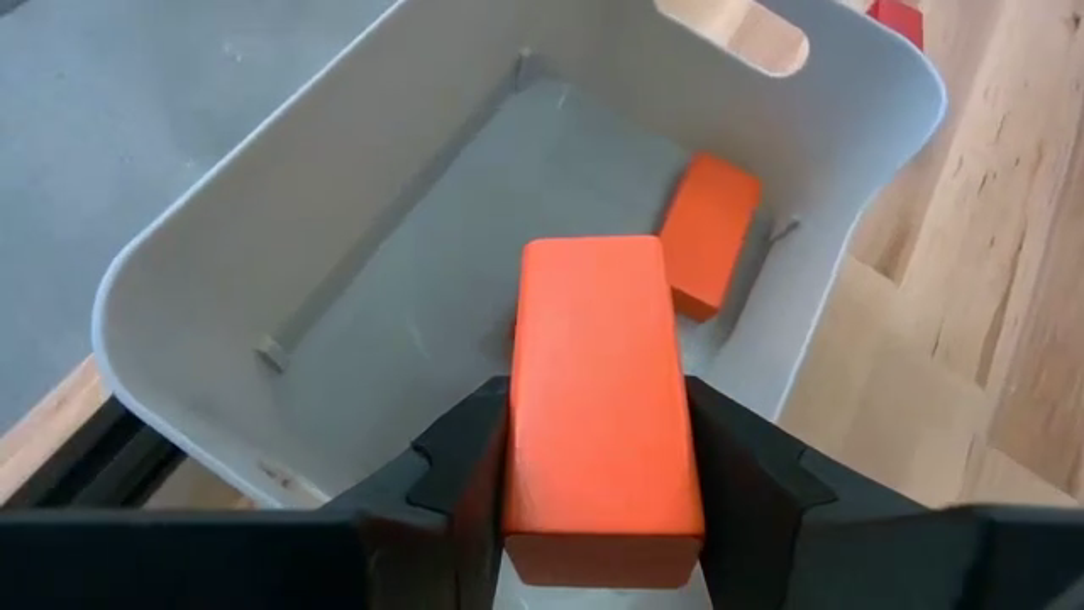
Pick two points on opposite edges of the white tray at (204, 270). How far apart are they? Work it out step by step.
Actual size ≈ 20.7 cm
Edges: (97, 301), (921, 148)
Size in the image = √((921 − 97)² + (301 − 148)²) = 838 px
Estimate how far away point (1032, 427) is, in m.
0.212
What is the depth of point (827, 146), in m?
0.187
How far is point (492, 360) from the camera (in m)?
0.183
